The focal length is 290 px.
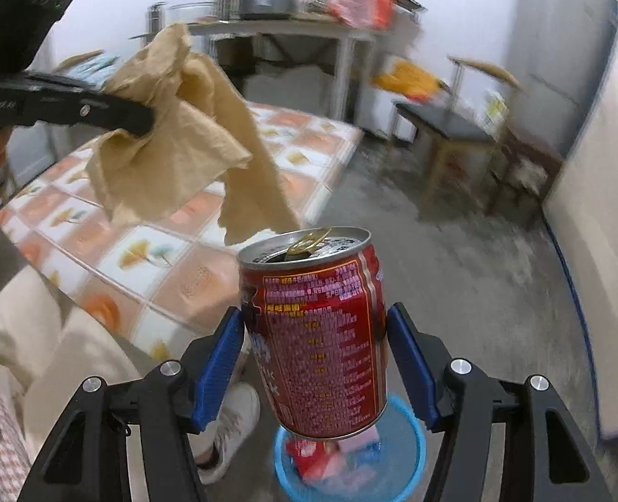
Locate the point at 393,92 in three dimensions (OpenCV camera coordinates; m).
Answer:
(0.544, -1.023, 1.612)

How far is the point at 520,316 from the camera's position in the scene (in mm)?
825

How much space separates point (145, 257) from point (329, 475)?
50.4cm

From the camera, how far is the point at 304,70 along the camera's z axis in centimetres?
141.9

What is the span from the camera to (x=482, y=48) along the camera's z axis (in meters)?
1.44

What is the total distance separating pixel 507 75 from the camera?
2.646ft

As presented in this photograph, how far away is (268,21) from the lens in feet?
2.76

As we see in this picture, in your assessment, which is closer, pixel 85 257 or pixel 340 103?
pixel 85 257

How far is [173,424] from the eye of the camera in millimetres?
53

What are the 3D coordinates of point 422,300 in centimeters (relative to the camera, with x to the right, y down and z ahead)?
(36.4, 16.2, 87.0)

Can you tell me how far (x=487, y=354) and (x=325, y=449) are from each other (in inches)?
22.97

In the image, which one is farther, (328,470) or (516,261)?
(516,261)

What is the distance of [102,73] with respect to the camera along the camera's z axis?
3.824 feet

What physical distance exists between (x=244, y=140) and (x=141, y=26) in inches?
85.37

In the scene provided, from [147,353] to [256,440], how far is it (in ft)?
1.48

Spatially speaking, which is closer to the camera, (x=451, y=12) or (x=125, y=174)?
(x=125, y=174)

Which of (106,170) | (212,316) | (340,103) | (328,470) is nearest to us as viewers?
(106,170)

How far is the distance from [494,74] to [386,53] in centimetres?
120.6

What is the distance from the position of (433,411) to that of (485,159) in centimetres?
134.2

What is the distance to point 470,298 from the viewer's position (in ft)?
2.89

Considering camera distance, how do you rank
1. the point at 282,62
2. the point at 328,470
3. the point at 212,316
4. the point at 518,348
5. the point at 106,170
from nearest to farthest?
the point at 106,170, the point at 212,316, the point at 328,470, the point at 518,348, the point at 282,62

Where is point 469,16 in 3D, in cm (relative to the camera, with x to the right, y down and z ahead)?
(114.6, -166.9, 130.7)

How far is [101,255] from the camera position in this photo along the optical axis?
0.934 feet
